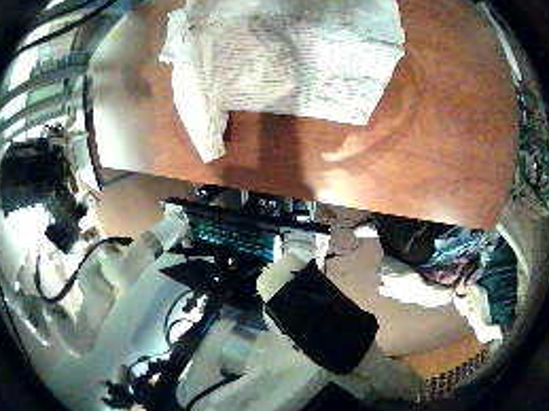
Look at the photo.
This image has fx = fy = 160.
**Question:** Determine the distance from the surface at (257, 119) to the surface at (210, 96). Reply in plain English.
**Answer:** Close to 0.102 m.

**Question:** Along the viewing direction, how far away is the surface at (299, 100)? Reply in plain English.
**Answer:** Somewhere near 0.215 m.

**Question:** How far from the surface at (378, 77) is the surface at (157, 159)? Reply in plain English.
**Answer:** Estimated: 0.536 m.

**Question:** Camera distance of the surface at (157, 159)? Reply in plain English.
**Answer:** Roughly 0.377 m.

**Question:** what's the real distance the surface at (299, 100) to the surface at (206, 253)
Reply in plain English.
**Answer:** That's roughly 0.602 m.

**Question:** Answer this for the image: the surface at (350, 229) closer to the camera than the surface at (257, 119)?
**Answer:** No.

